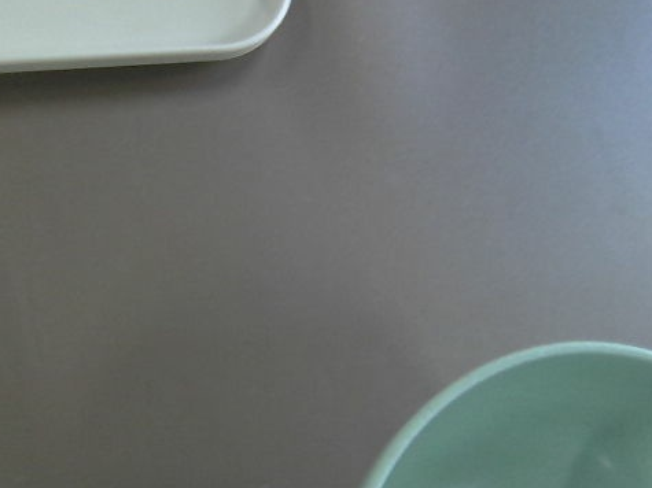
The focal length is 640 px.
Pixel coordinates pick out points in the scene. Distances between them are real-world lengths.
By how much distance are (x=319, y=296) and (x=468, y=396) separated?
0.073 m

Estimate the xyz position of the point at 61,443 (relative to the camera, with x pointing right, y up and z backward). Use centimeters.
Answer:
(-8.4, -6.3, -19.5)

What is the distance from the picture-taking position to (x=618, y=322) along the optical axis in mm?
273

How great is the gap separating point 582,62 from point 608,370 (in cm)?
17.9

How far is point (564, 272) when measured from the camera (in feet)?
0.894

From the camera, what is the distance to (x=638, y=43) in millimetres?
324

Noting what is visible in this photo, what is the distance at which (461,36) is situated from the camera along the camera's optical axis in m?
0.292

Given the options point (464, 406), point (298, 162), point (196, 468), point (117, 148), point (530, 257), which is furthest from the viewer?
point (530, 257)

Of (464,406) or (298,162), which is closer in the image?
(464,406)

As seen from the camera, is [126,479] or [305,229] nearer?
[126,479]

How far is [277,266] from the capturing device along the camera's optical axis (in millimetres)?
234

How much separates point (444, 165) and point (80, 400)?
0.168 metres

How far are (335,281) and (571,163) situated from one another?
0.126 metres

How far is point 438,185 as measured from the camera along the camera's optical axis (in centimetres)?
26.6

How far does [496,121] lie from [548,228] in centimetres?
5.1

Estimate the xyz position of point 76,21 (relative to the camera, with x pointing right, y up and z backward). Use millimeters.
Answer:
(-93, 83, -235)

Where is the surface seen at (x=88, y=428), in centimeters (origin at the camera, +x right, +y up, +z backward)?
(-7.6, -5.9, -19.9)

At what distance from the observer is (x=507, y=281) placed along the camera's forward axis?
0.263 m

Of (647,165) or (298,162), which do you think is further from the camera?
(647,165)

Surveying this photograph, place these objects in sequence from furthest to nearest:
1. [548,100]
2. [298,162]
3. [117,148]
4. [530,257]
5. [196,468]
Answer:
[548,100]
[530,257]
[298,162]
[117,148]
[196,468]

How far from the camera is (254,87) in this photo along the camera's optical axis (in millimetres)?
253

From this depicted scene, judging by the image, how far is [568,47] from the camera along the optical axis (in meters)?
0.309

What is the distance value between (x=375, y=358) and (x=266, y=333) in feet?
0.137
